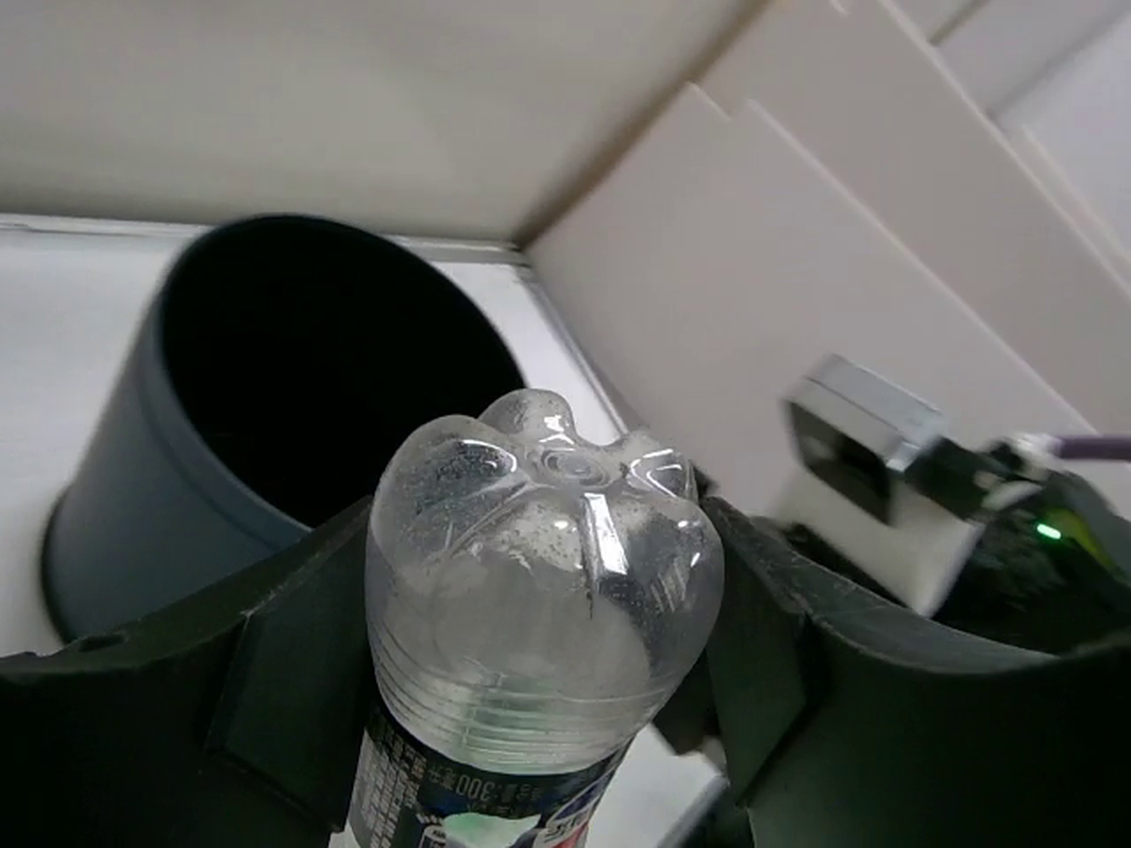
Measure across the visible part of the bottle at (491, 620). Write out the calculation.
Actual size ≈ 5.6 cm
Edges: (368, 613), (706, 634)
Size in pixels = √((706 − 368)² + (634 − 613)²) = 339 px
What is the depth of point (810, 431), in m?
0.22
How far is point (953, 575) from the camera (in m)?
0.24
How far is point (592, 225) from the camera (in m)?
1.02
